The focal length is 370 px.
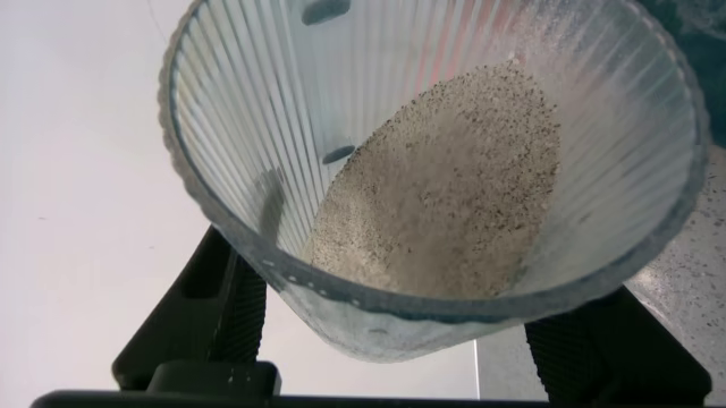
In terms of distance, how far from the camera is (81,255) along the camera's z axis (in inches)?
12.96

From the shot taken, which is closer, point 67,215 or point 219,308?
point 219,308

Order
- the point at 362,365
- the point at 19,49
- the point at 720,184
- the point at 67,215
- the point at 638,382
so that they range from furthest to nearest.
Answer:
the point at 362,365
the point at 67,215
the point at 19,49
the point at 720,184
the point at 638,382

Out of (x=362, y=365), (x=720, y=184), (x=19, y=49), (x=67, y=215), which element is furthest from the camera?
(x=362, y=365)

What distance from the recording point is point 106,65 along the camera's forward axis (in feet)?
0.89

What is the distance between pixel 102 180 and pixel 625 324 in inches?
14.10

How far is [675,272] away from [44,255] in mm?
495

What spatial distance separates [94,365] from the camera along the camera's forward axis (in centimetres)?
38.6

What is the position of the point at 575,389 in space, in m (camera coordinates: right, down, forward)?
(0.048, 0.040, 0.078)

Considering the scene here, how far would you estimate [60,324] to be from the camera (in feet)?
1.15

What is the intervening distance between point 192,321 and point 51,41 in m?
0.29

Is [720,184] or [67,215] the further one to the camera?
[67,215]

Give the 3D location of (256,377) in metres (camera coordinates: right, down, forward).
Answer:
(-0.017, 0.030, 0.062)

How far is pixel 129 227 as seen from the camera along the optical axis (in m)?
0.33

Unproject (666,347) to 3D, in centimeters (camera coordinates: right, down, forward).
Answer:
(6.2, 2.9, 7.2)

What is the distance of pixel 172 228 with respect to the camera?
0.35 metres

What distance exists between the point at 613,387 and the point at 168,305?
3.48 inches

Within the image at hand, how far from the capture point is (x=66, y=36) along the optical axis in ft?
0.84

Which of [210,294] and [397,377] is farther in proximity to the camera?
[397,377]

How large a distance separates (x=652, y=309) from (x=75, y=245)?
0.48m

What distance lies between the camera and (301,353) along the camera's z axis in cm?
50.6

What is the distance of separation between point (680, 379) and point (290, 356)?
19.41 inches

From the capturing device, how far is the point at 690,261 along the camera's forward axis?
0.768 feet
